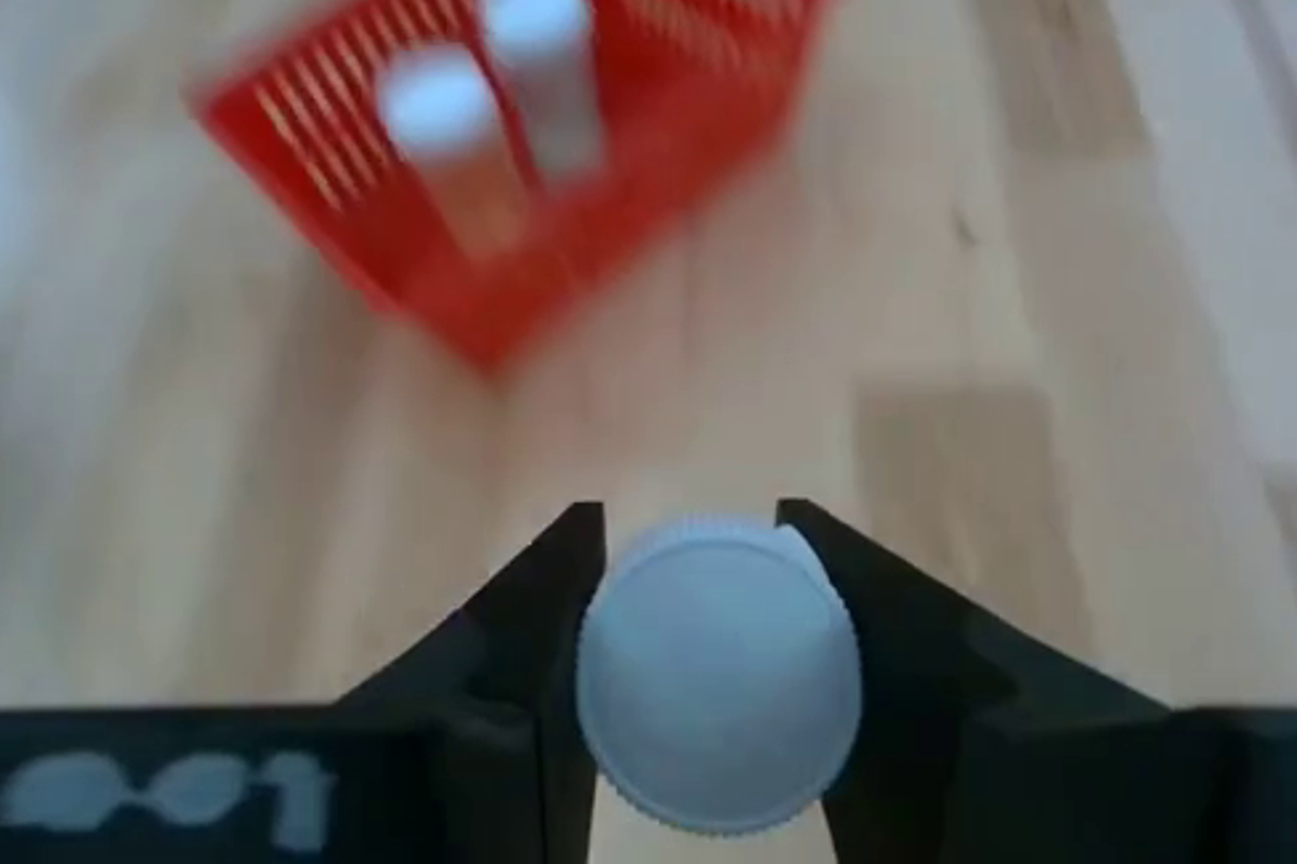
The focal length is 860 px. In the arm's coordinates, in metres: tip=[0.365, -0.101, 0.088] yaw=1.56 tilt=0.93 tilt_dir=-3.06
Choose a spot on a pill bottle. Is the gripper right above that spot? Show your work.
Pill bottle: at (716, 673)
Going straight down, the gripper lands at: (725, 719)
Error right in the image ≈ 0.001 m
Error up in the image ≈ -0.021 m (as if seen from straight overhead; perspective puts the point's pixel above the landing spot)
Image right, in the arm's axes = (cos(yaw), sin(yaw)) = (cos(1.56), sin(1.56)) = (0.011, 1.000)
Image up, in the arm's axes = (-sin(yaw), cos(yaw)) = (-1.000, 0.011)
Move = error right * image right + error up * image up = 0.001 * (0.011, 1.000) + (-0.021) * (-1.000, 0.011) = (0.021, 0.001) m
New position = tip + move = (0.365, -0.101) + (0.021, 0.001) = (0.386, -0.100) m
Distance to move = sqrt(0.021^2 + 0.001^2) = 0.021 m
Lined up (within 0.02 m)? 0.021 >= 0.02, so no
